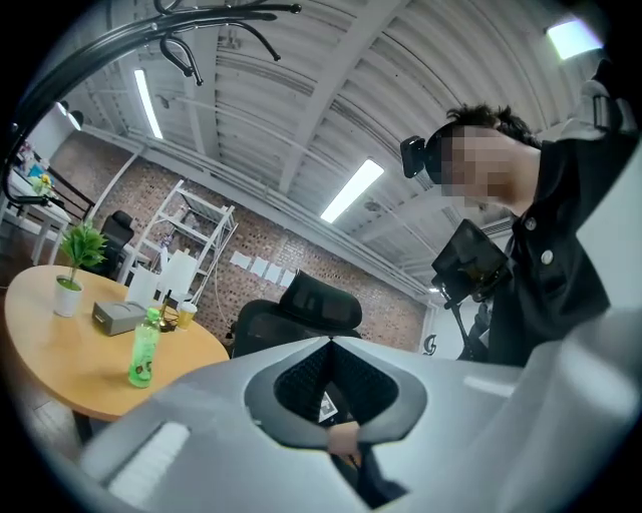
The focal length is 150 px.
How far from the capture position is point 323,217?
85.47 inches

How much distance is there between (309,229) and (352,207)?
942 mm

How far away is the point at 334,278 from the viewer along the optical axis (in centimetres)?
304.1

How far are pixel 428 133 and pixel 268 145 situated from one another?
2132mm

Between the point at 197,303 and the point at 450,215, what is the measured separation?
4154 millimetres

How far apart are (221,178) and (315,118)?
226.2 centimetres

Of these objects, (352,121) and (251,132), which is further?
(251,132)

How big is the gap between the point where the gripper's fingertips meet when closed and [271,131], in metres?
2.00

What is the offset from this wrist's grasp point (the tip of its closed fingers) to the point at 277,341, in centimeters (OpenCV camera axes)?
(-14.3, 17.9, 27.9)

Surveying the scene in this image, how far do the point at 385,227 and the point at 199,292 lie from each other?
311.8 centimetres

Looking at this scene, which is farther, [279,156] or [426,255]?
[426,255]

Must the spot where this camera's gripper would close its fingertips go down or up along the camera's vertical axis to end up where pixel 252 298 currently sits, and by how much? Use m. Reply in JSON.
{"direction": "down", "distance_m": 0.593}

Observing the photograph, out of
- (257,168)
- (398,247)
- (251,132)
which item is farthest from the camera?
(398,247)

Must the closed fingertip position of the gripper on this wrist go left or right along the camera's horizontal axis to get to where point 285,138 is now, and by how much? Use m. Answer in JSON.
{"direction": "left", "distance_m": 0.444}

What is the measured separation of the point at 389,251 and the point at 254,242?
2.86 metres

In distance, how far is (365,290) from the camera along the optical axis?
3305 mm

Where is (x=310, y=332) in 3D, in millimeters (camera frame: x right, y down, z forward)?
(-49, 248, 484)

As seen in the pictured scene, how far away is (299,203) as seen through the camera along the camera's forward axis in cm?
295.4

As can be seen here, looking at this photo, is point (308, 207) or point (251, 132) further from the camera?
point (308, 207)

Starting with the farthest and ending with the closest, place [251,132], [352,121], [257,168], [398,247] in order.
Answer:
1. [398,247]
2. [257,168]
3. [251,132]
4. [352,121]

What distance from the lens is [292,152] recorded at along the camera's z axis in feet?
5.46

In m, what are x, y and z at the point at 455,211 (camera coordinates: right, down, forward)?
(1.909, -0.693, 1.757)

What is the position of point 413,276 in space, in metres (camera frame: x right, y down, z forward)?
(2.109, 0.401, 3.299)

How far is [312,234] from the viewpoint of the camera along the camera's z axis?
297.8 centimetres

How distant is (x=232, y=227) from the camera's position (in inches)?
91.91

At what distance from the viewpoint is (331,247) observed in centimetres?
310.1

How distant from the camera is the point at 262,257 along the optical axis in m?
2.53
